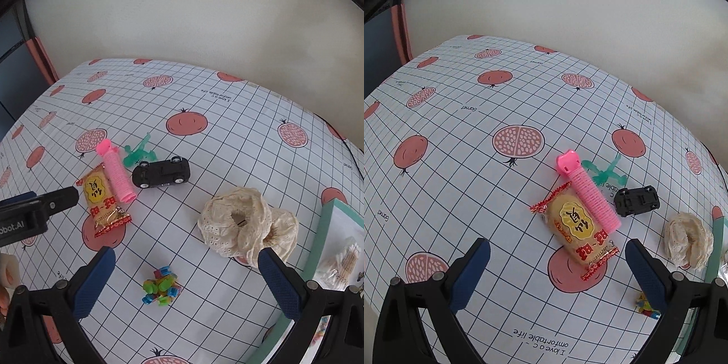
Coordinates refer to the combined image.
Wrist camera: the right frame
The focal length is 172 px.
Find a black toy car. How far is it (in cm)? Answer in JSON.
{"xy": [637, 201], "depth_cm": 20.7}
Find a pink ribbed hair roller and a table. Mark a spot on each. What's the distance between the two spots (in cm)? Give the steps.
Pink ribbed hair roller: at (589, 191), depth ≈ 20.1 cm
Table: at (445, 173), depth ≈ 19.7 cm
Gap in the image plane ≈ 19.0 cm
Depth gap = 20.1 − 19.7 = 0.4 cm
Total distance = √(gap in the image plane² + depth gap²) = √(19.0² + 0.4²) = 19.0 cm
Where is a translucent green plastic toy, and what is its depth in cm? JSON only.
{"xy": [603, 173], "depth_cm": 23.9}
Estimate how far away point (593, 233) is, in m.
0.178
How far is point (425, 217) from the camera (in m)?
0.171
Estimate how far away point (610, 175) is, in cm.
24.0
